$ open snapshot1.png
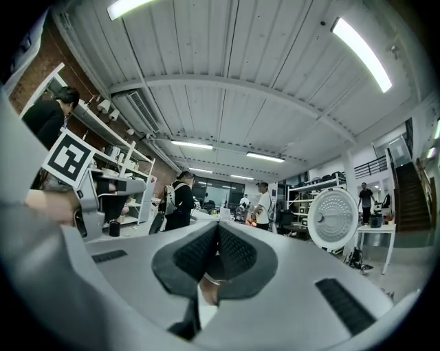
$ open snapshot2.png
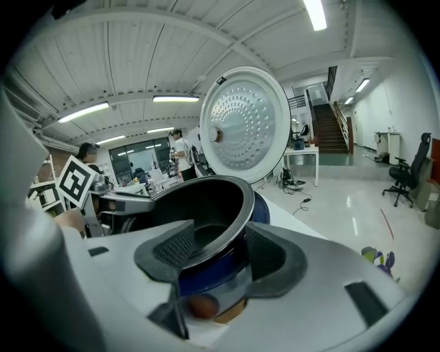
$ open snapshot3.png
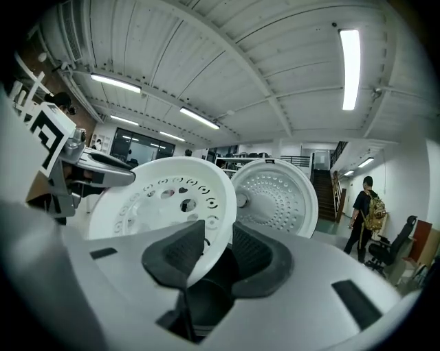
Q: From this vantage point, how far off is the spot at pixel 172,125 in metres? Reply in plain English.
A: The depth is 3.92 meters.
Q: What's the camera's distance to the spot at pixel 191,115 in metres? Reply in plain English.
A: Looks like 2.33 meters.
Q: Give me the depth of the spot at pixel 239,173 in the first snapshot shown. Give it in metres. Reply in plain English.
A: Approximately 4.86 meters.
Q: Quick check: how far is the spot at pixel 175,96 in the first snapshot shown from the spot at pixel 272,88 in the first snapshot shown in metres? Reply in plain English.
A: Around 1.77 meters, point to point.
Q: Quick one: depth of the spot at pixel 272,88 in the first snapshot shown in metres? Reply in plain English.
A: The depth is 1.28 meters.
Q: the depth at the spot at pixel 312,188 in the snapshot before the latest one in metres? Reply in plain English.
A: Its depth is about 1.63 meters.
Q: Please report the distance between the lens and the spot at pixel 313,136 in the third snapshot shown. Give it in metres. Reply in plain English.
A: Roughly 2.09 meters.
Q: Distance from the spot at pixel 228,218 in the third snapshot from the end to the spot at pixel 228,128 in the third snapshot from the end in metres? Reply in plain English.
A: Looks like 3.21 meters.
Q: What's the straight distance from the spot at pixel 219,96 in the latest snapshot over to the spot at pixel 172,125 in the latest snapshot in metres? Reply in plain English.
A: Somewhere around 2.79 meters.
